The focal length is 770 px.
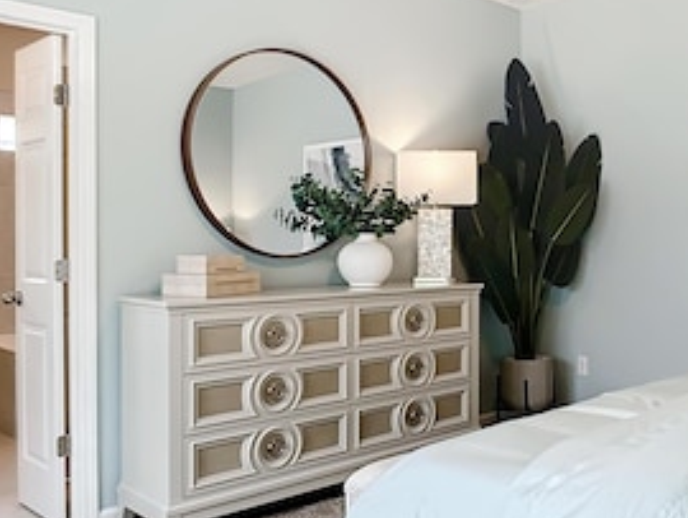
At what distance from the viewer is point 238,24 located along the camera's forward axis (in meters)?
3.69

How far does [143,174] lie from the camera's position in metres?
3.49

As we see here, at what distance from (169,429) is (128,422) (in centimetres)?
36

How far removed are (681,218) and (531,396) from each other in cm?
131

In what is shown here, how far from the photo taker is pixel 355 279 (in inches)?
149

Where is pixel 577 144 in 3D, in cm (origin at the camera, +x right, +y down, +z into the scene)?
(142, -70, 450)

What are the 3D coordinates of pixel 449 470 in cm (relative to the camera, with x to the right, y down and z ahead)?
(25, 47, 173)

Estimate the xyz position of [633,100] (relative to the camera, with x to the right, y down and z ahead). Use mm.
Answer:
(1655, -909, 4166)

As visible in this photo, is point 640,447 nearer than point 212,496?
Yes

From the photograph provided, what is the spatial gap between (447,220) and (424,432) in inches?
43.4

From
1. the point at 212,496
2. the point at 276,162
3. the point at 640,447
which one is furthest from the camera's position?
the point at 276,162

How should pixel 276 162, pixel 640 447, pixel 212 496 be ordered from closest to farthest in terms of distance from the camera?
1. pixel 640 447
2. pixel 212 496
3. pixel 276 162

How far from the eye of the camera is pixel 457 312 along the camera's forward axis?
12.7ft

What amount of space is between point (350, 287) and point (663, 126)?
1.93 meters

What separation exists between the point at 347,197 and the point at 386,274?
41 centimetres

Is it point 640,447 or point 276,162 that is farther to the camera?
point 276,162

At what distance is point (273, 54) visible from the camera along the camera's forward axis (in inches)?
149

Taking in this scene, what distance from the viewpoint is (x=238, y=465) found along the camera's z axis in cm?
324

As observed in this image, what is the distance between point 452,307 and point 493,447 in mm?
2063

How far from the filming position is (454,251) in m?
4.52

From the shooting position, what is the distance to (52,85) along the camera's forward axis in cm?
343

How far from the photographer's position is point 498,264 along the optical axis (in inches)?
169

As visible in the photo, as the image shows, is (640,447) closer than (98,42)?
Yes
